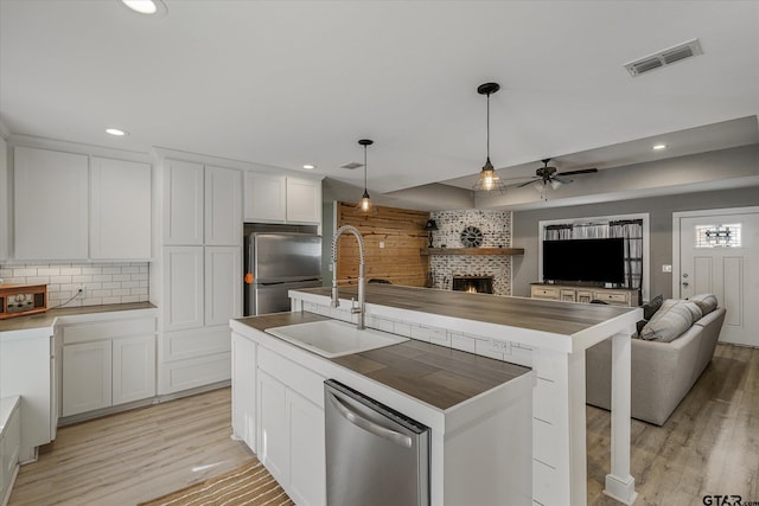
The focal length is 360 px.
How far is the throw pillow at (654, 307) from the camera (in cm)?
380.9
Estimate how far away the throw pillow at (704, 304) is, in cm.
412.5
